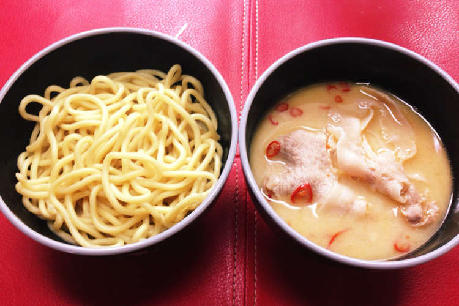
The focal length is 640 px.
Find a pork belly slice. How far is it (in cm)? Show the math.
Pixel: (375, 169)
Edge pixels: (328, 125), (431, 221)
Apparent size = √((431 - 328)² + (221 - 125)²) = 141 px
Real size ≈ 10.0 cm
Distance from the camera = focal length × real size / apparent size = 640 × 10.0 / 141 = 45.4 cm
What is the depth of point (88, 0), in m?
0.599
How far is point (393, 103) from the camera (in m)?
0.494
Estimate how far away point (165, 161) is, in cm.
46.9
